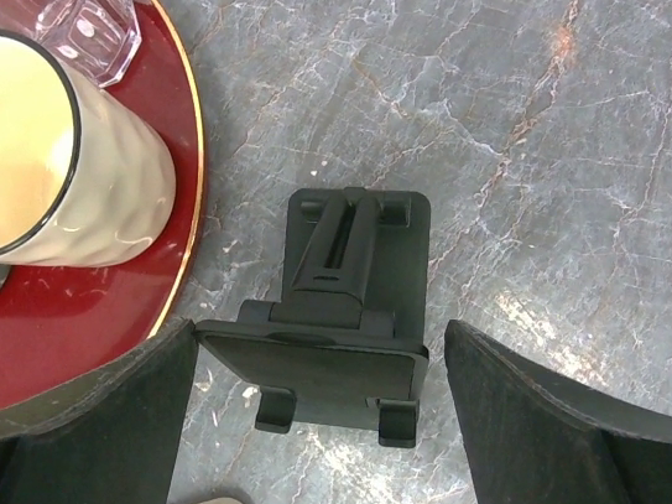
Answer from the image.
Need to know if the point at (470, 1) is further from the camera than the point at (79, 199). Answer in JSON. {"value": true}
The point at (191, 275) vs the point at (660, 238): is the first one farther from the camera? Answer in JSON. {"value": true}
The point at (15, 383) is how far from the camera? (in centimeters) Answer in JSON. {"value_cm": 26.1}
